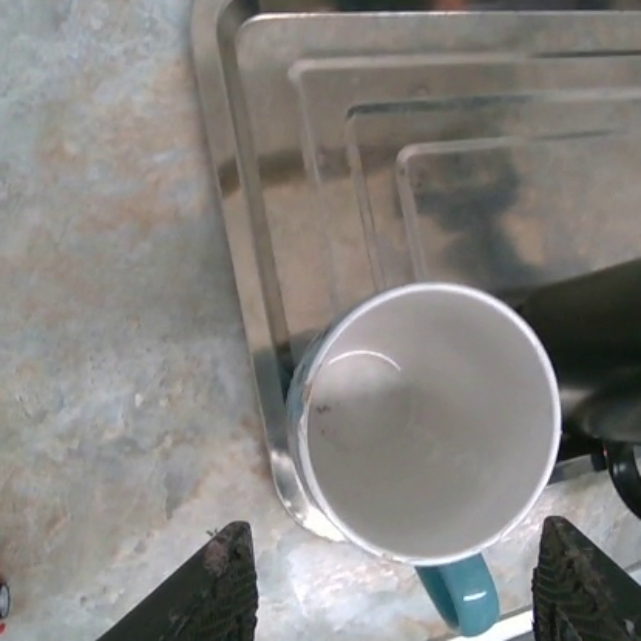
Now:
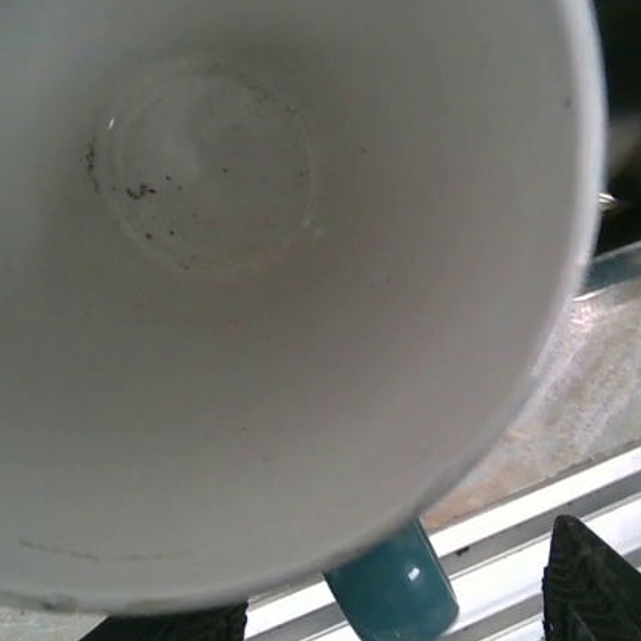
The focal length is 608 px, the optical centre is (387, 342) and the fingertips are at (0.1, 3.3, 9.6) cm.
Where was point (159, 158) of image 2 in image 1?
[335, 392]
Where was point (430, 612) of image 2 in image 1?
[481, 615]
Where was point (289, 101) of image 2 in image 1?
[404, 371]
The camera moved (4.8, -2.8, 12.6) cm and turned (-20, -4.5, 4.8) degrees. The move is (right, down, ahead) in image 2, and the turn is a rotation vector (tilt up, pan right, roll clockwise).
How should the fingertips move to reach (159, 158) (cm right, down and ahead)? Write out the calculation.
Same point in image 1: (335, 392)
Lens distortion: small
With the camera's turn undone = (335, 392) rotated by (20, 4.5, -4.8) degrees = (378, 178)
Parallax in x = 378 - 159 = 219 px
Pixels from centre = 378 - 387 = -9 px
Depth = (focal length * move right - pixels from centre * move ahead) / parallax = (608 * 4.8 - (-9) * 12.6) / 219 = (2918.4 - (-113.4)) / 219 = 3031.8 / 219 = 13.8 cm
Right of the camera = (x - centre x) * depth / focal length = (159 - 387) * 13.8 / 608 = -5.2 cm
Down from the camera = (y - centre y) * depth / focal length = (158 - 342) * 13.8 / 608 = -4.2 cm
From the fingertips = (right, down, depth) - fingertips = (-5.2, -4.2, 13.8) - (0.1, 3.3, 9.6) = (-5.3, -7.5, 4.2) cm
Between the fingers? no
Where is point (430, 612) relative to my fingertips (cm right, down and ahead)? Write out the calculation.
Same point in image 1: (481, 615)
Lens distortion: small
With the camera's turn undone = (481, 615) rotated by (20, 4.5, -4.8) degrees = (533, 379)
Parallax in y = 379 - 612 = -233 px
Pixels from centre = 379 - 342 = 37 px
Depth = (focal length * move down - pixels from centre * move ahead) / parallax = (608 * (-2.8) - 37 * 12.6) / (-233) = (-1702.4 - 466.2) / (-233) = -2168.6 / (-233) = 9.3 cm
Right of the camera = (x - centre x) * depth / focal length = (430 - 387) * 9.3 / 608 = 0.7 cm
Down from the camera = (y - centre y) * depth / focal length = (612 - 342) * 9.3 / 608 = 4.1 cm
From the fingertips = (right, down, depth) - fingertips = (0.7, 4.1, 9.3) - (0.1, 3.3, 9.6) = (0.6, 0.8, -0.3) cm
Between the fingers? yes
